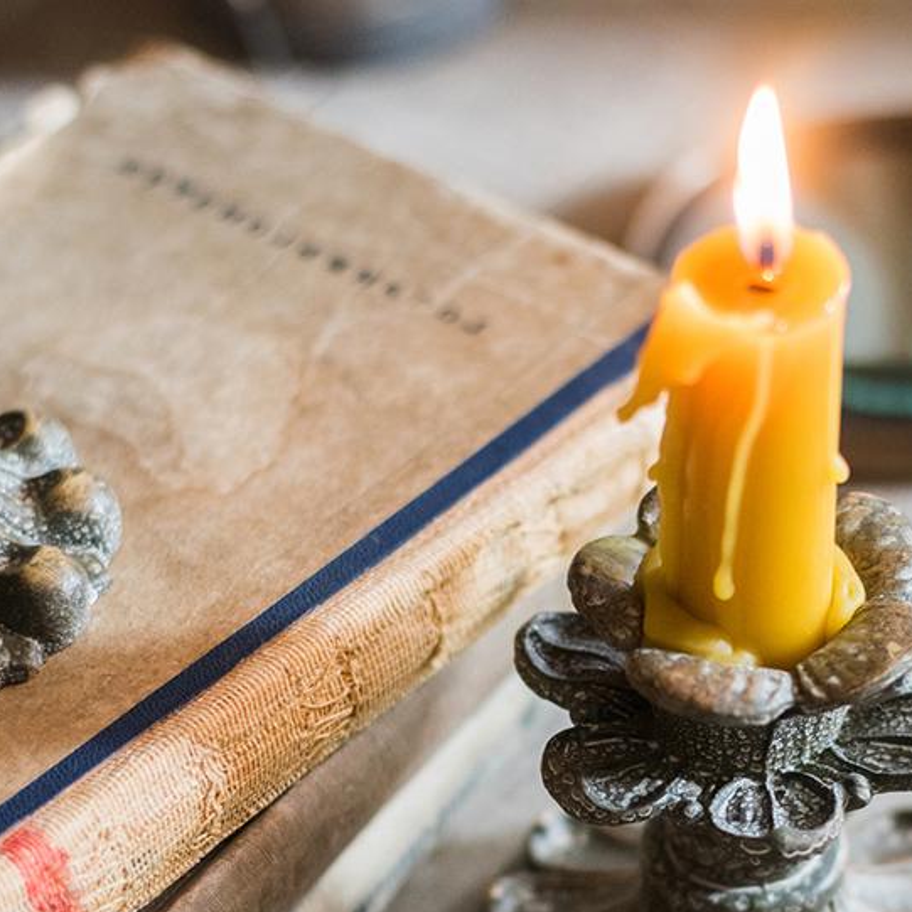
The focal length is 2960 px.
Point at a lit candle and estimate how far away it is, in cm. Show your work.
Location: (749, 425)
Edges: (744, 663), (764, 86)
Span in the image = √((764 - 744)² + (663 - 86)²) = 577 px
Actual span ≈ 7.3 cm
Depth = focal length · actual span / span in the image = 2960 · 7.3 / 577 = 37.4 cm
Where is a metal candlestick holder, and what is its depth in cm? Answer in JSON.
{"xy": [740, 897], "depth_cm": 43.1}
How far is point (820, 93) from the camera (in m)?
0.657
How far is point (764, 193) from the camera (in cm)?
37.0
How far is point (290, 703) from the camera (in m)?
0.434
